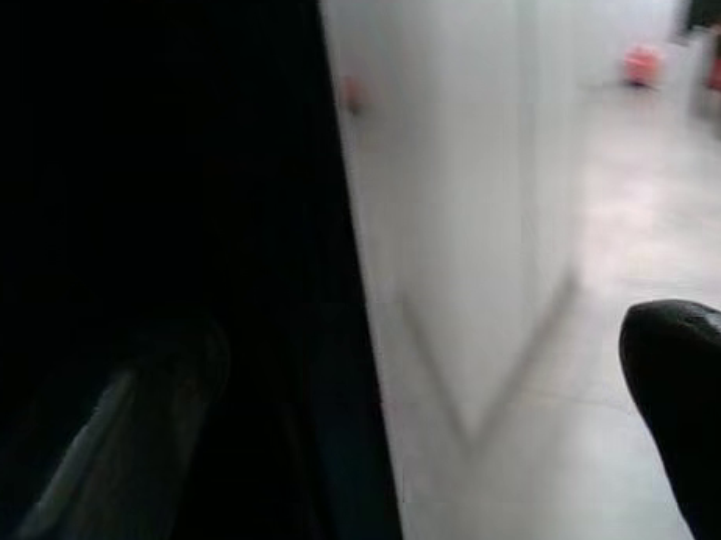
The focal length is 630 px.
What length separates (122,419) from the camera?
0.231 ft

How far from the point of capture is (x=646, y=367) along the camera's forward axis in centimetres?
9.2

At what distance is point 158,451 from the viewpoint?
78 millimetres

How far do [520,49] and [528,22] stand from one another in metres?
0.05

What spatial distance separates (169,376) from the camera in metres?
0.08

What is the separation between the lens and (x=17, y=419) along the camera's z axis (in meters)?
0.07

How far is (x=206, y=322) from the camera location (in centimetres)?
9.4

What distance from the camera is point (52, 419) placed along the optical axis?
0.223ft

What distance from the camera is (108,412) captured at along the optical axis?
0.227ft

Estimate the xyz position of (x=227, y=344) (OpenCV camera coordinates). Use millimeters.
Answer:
(-21, 12, 101)

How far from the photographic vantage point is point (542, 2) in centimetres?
92.0

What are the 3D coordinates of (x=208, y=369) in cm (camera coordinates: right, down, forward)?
(-2.2, 1.5, 9.4)

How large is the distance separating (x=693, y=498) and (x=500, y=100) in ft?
2.75

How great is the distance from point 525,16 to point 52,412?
0.93m

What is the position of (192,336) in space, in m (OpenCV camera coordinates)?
(-0.023, 0.009, 0.090)

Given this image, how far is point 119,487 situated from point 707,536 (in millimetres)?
71

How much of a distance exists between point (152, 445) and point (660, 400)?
0.07m

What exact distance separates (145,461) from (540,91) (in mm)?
993
